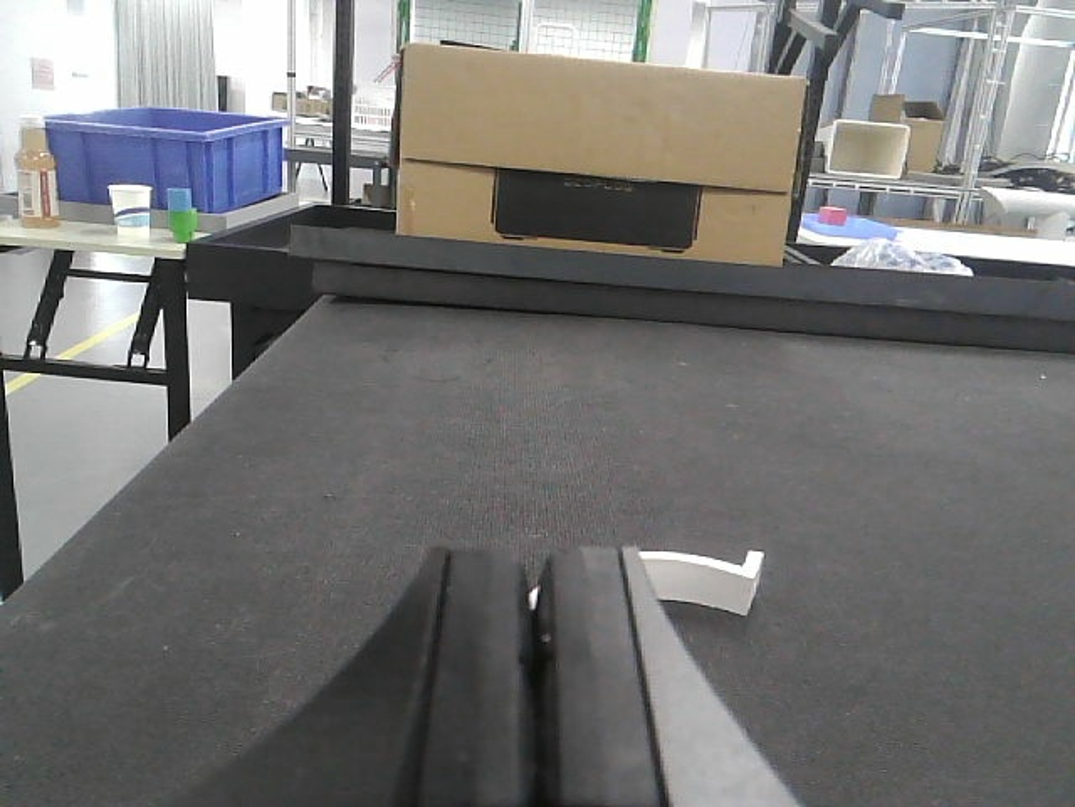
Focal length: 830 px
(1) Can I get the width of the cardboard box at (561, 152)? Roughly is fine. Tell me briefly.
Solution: For the cardboard box at (561, 152), the width is 21 cm.
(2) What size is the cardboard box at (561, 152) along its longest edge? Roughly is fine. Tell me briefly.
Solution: From one end to the other, the cardboard box at (561, 152) is roughly 46 cm.
